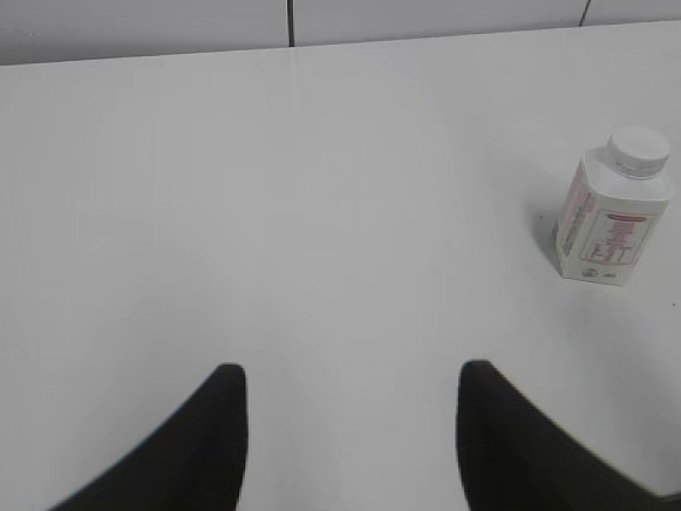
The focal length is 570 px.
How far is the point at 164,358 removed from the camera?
400mm

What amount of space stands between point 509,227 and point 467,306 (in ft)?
0.33

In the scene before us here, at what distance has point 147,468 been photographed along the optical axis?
0.08 m

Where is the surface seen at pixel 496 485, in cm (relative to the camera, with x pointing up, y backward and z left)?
(-3.8, -9.7, -2.6)

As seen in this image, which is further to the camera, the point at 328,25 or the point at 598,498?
the point at 328,25

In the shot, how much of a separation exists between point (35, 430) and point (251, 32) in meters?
0.50

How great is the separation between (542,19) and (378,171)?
37.2 centimetres

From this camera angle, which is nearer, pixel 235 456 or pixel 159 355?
pixel 235 456

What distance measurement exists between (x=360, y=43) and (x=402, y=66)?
2.94 inches

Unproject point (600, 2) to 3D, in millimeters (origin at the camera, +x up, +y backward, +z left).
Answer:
(328, -743, -337)

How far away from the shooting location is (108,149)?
0.56 metres

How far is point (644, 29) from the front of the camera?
0.77 m

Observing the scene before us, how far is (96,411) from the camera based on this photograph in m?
0.37

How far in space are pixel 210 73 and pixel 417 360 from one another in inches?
17.43

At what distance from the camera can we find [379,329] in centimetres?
41.9

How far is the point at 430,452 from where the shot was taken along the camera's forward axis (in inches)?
14.04

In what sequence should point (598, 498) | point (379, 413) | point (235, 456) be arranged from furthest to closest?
1. point (379, 413)
2. point (235, 456)
3. point (598, 498)

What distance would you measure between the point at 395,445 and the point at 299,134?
0.34 m

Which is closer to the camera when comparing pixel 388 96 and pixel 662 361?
pixel 662 361

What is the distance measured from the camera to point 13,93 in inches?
24.73

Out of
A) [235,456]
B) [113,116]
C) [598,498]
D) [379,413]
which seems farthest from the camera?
[113,116]

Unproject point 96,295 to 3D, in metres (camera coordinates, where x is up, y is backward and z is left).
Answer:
(-0.030, -0.437, 0.183)

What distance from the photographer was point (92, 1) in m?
0.63
